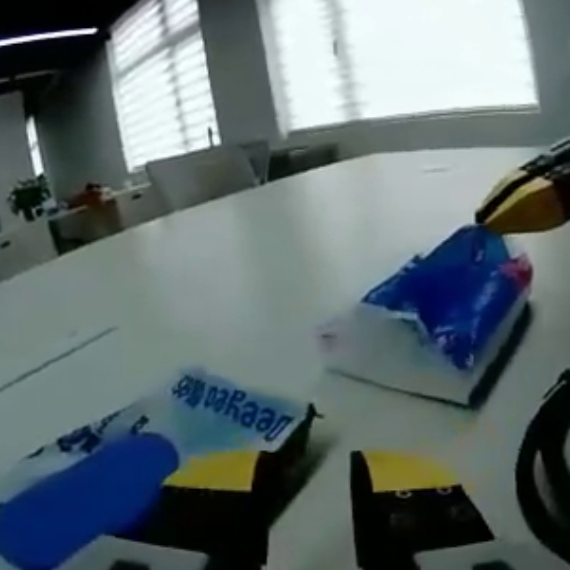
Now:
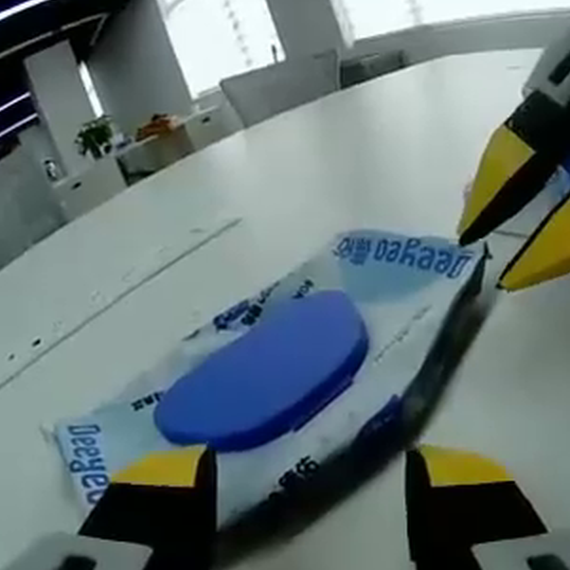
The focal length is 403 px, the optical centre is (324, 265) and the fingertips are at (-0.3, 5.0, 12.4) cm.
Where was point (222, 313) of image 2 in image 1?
[66, 435]
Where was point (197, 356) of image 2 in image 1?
[35, 477]
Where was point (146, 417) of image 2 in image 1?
out of view
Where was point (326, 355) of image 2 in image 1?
[133, 502]
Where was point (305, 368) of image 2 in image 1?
[116, 510]
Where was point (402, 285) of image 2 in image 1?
[223, 438]
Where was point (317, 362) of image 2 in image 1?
[127, 507]
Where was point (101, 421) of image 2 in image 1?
out of view
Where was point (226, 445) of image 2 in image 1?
out of view
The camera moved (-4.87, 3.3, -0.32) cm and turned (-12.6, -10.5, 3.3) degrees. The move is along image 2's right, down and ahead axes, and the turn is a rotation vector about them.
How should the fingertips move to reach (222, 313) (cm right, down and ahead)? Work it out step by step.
Same point in image 1: (66, 435)
Lens distortion: too large to triangulate
Depth by eye ~ 23.5 cm
Right of the camera ~ -6.1 cm
Down from the camera ~ 2.9 cm
Offset = (right, down, depth) - fingertips = (-6.1, 2.9, 23.5) - (-0.3, 5.0, 12.4) = (-5.8, -2.1, 11.1) cm
If I closed now, would that point be between the fingertips? no
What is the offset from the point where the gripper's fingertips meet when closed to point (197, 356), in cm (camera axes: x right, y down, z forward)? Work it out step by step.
Same point in image 1: (35, 477)
Lens distortion: too large to triangulate
Depth by eye ~ 19.8 cm
Right of the camera ~ -6.5 cm
Down from the camera ~ 4.7 cm
Offset = (right, down, depth) - fingertips = (-6.5, 4.7, 19.8) - (-0.3, 5.0, 12.4) = (-6.2, -0.3, 7.4) cm
If I closed now, would that point be between the fingertips? no
